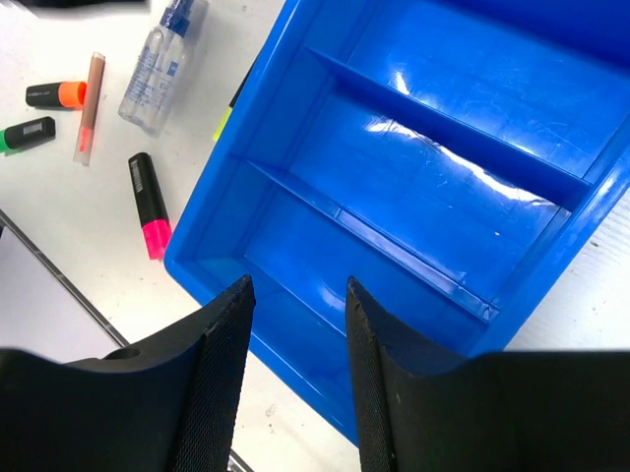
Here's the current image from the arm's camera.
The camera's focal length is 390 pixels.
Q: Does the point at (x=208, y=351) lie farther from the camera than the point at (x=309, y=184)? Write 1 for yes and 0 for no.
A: 0
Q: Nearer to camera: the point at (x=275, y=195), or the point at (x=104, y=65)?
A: the point at (x=275, y=195)
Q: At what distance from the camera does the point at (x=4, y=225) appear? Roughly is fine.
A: 49 cm
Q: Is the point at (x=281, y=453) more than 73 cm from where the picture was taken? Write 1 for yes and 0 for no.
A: 0
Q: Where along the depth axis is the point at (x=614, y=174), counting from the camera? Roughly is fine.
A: 16 cm
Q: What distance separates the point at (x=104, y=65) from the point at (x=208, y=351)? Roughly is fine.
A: 44 cm
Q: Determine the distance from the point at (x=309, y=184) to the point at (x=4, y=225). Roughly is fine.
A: 44 cm
